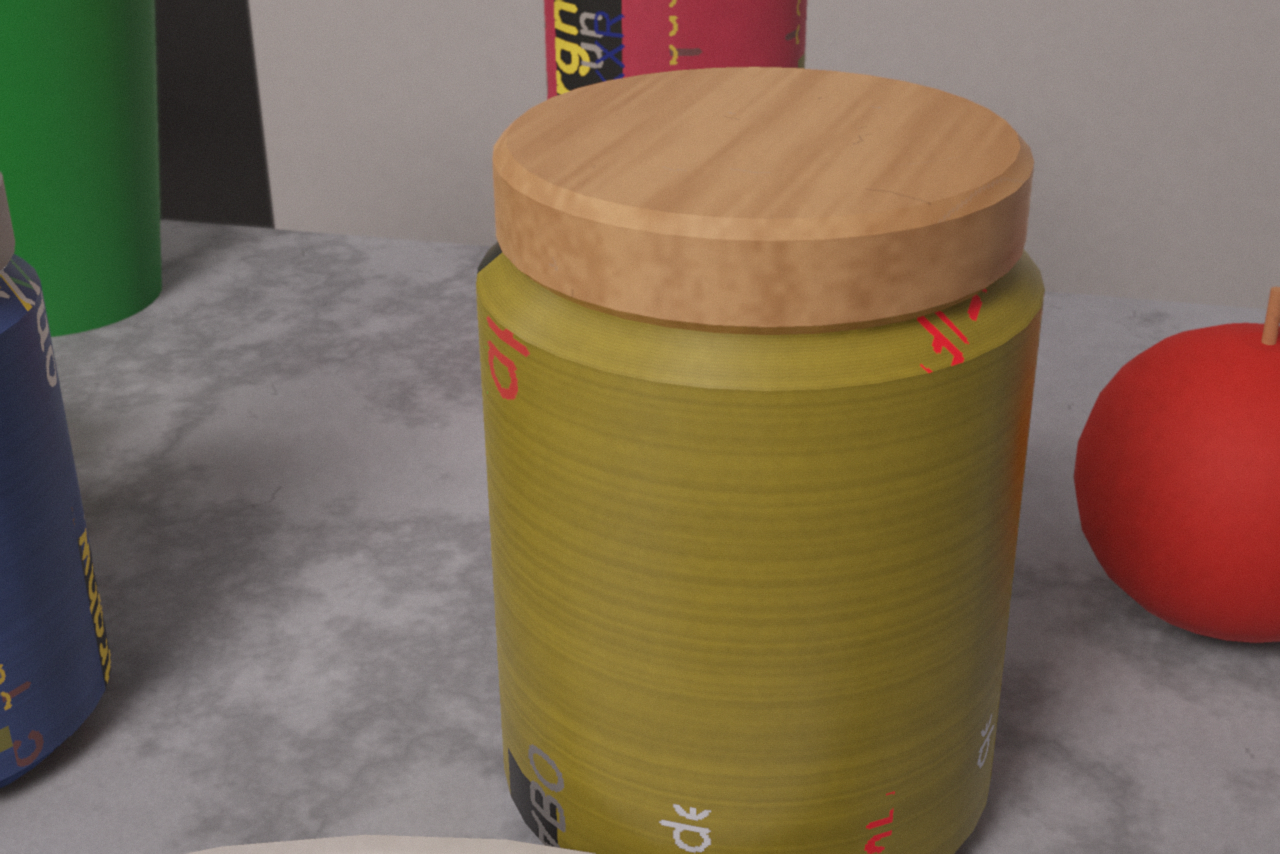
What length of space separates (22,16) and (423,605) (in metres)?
0.186

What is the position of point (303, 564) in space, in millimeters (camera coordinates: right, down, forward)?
(-69, 28, 336)

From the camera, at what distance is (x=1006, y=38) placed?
747mm

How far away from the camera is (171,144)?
3284mm

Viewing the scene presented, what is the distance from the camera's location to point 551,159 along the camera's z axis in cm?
21.4

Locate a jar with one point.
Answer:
[755, 458]

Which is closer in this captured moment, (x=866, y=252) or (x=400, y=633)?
(x=866, y=252)

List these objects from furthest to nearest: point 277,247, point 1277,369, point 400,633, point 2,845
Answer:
point 277,247 → point 400,633 → point 1277,369 → point 2,845

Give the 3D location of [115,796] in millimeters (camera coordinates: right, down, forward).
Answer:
(-87, 61, 271)

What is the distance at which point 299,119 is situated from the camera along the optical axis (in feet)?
2.796

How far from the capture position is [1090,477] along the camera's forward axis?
30.0cm

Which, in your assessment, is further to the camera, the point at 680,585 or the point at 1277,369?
the point at 1277,369

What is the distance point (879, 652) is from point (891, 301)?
0.049 metres

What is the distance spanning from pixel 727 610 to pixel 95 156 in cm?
27.5

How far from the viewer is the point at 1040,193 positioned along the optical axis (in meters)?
0.775

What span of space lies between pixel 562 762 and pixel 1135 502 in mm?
116

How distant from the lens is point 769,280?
195 millimetres

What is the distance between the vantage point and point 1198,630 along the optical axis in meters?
0.298
